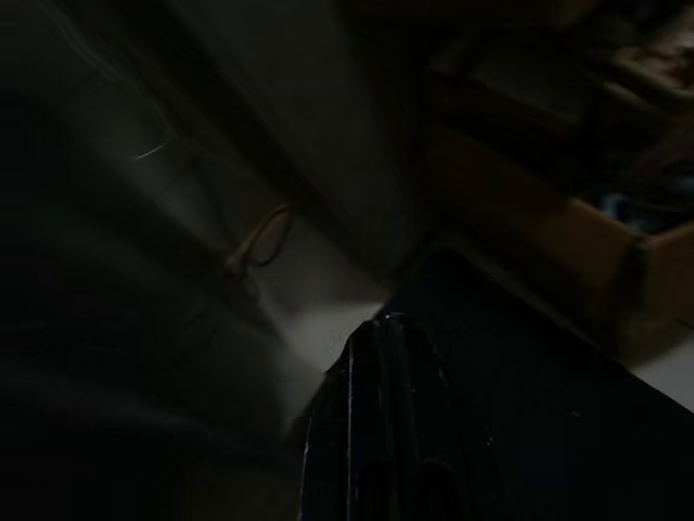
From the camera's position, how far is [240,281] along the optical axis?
99.6cm

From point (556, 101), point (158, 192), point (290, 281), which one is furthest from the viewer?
point (290, 281)

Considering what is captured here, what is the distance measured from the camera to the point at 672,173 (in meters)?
0.470

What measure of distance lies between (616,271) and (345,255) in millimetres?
573

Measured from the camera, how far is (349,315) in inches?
35.80

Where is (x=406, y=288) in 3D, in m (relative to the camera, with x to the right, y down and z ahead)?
(0.120, 0.068, 0.899)

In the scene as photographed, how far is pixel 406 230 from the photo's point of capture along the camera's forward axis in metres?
0.809

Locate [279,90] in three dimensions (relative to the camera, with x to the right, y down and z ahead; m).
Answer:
(-0.073, -0.174, 0.465)

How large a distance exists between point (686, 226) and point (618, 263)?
0.068 m

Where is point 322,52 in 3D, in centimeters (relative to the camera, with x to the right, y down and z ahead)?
(-2.7, -21.7, 47.1)

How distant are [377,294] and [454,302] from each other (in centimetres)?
15.5

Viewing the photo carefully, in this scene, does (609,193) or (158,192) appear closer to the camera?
(609,193)

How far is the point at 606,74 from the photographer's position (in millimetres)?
415

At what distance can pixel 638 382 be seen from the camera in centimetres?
68.4

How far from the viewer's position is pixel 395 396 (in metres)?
0.077

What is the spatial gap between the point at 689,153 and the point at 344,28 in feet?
1.260

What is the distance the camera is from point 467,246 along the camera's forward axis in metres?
0.901

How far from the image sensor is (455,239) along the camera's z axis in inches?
35.81

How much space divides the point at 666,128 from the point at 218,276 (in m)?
0.814

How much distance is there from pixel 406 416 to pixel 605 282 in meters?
0.506

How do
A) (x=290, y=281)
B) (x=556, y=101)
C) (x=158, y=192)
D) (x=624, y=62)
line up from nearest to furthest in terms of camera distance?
(x=624, y=62)
(x=556, y=101)
(x=158, y=192)
(x=290, y=281)

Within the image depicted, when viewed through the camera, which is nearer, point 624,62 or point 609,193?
point 624,62

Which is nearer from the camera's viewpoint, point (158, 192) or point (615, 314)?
point (615, 314)
